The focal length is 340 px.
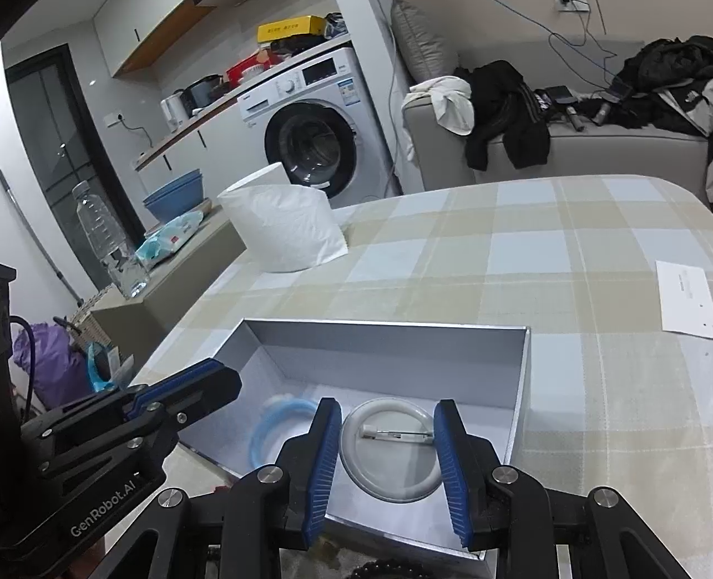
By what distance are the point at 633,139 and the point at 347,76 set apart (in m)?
1.063

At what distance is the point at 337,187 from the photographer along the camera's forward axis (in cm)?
142.7

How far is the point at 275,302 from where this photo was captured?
1.208 ft

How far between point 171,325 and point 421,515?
47.0cm

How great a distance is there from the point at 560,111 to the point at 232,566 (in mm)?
1307

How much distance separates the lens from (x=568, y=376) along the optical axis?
0.553ft

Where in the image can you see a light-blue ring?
(279, 425)

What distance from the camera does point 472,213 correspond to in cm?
37.9

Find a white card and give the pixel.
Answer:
(686, 296)

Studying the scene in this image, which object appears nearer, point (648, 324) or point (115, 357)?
point (648, 324)

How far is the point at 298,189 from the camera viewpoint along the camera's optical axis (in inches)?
16.88

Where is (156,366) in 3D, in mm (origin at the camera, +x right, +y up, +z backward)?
(-247, -87, -360)

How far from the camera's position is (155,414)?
116 mm

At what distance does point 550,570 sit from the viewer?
0.122 feet

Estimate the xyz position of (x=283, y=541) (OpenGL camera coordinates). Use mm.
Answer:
(-18, -54, -59)

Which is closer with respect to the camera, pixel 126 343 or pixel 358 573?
pixel 358 573

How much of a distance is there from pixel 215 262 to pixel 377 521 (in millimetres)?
517

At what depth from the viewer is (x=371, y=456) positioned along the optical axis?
4.38 inches

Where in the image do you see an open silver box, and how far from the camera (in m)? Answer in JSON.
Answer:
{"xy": [379, 351], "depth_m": 0.184}

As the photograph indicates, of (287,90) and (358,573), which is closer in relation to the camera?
(358,573)

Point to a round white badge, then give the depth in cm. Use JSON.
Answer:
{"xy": [390, 461], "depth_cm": 10.9}
